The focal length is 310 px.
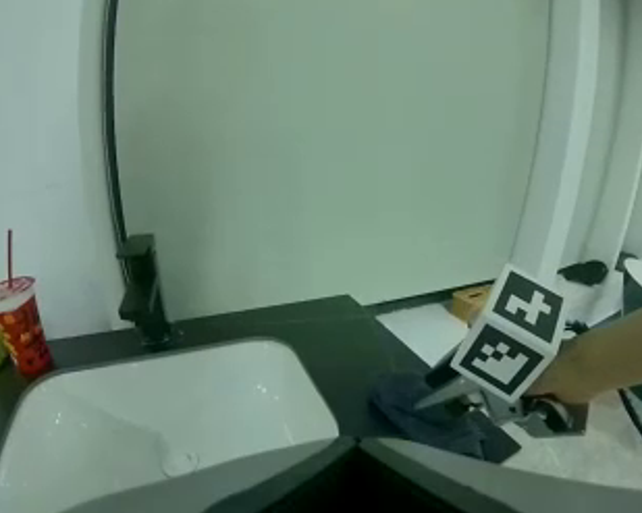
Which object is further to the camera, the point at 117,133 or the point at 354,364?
the point at 117,133

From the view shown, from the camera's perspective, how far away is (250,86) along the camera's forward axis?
2.297 ft

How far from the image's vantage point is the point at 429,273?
111.7cm

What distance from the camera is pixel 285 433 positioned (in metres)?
0.410

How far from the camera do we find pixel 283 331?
0.547m

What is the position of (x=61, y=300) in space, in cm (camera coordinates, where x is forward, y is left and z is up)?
(53.4, 52.4, -7.6)

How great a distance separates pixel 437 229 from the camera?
106.1 cm

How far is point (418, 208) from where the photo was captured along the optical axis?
1.002 meters

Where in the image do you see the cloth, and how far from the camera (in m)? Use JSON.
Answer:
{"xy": [414, 408], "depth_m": 0.320}

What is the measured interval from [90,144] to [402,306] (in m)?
1.121

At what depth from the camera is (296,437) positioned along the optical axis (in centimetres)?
39.1

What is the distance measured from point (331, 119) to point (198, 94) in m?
0.334

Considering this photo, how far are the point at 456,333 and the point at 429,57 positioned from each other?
979mm

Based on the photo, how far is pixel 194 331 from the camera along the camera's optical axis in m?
0.536

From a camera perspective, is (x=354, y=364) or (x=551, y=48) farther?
(x=551, y=48)

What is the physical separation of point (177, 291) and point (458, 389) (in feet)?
2.410

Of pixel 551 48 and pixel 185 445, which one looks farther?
pixel 551 48

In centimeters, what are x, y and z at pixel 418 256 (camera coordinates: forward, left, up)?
(107.0, -34.4, 0.3)
